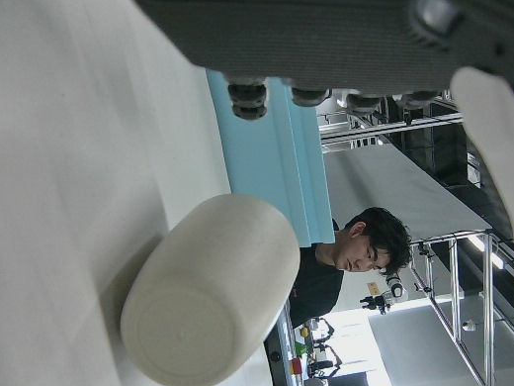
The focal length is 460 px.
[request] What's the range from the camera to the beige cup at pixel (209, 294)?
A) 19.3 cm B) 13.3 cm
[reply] A
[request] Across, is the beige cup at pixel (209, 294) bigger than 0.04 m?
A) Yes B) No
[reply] A
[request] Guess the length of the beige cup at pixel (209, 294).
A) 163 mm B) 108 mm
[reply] B
